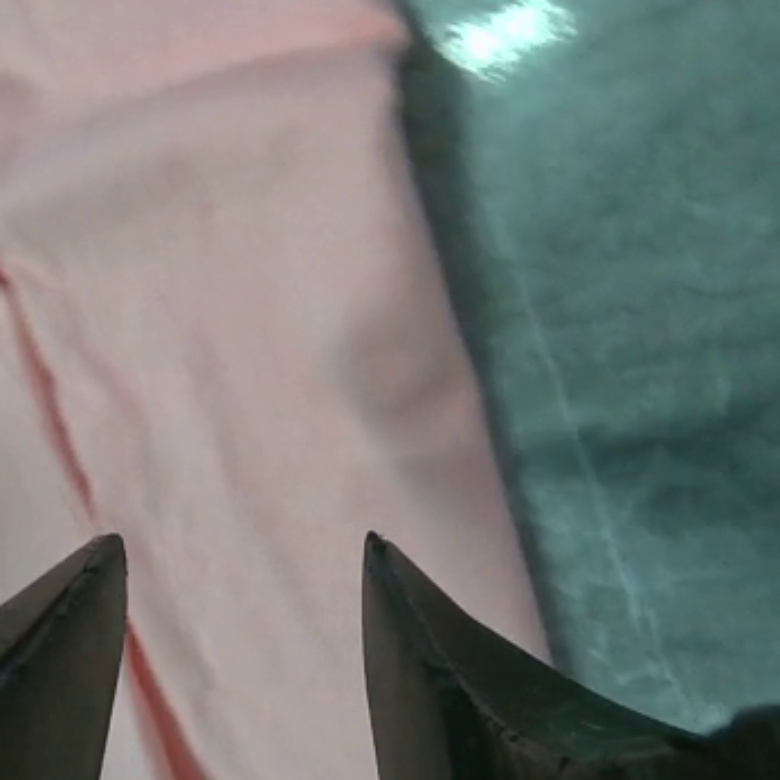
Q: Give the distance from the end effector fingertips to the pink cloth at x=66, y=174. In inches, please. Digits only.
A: 4.1
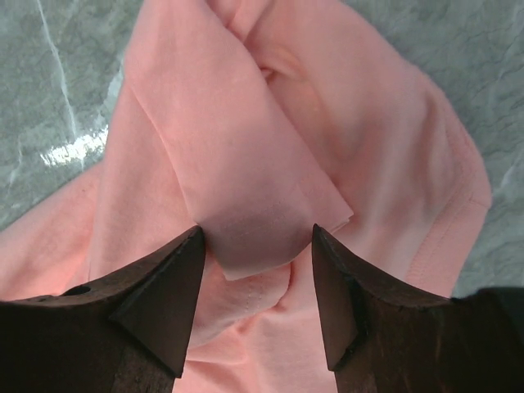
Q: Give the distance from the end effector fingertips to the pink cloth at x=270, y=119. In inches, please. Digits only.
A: 2.1
